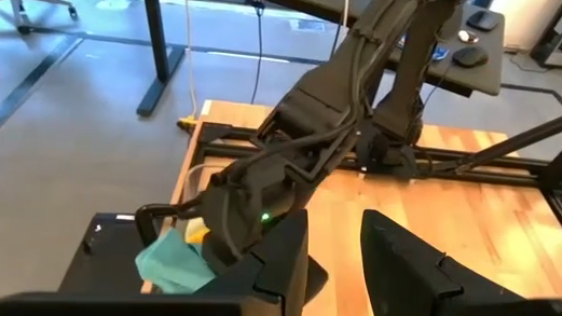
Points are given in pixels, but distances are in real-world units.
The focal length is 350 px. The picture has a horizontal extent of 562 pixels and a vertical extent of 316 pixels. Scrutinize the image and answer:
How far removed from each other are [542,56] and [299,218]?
12.393 feet

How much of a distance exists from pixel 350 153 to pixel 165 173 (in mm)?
1262

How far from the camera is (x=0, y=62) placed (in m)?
2.289

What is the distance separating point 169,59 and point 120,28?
2.088 ft

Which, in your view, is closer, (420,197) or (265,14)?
(420,197)

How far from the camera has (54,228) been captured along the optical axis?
1499 millimetres

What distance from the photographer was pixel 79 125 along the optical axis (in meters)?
1.954

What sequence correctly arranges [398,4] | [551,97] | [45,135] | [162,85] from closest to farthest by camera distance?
1. [398,4]
2. [45,135]
3. [162,85]
4. [551,97]

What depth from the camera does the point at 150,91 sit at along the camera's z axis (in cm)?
217.1

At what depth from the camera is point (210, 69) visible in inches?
95.67

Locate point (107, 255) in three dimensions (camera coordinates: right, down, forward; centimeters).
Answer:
(-41.5, 23.4, 85.9)

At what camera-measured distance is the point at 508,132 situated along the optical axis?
2188 mm

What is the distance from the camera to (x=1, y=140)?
182.0cm

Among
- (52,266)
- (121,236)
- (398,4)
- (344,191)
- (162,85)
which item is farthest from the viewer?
(162,85)

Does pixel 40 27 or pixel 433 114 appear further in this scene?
pixel 40 27

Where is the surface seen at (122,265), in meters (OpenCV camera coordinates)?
(-0.371, 0.254, 0.837)

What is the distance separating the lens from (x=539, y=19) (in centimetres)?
290.1

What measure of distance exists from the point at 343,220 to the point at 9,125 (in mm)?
2019

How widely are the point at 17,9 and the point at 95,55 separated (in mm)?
697

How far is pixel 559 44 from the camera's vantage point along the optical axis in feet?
9.137

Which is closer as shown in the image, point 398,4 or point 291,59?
point 398,4

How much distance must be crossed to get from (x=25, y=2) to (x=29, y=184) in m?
1.989

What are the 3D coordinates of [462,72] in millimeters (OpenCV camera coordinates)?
(483, -227, 900)
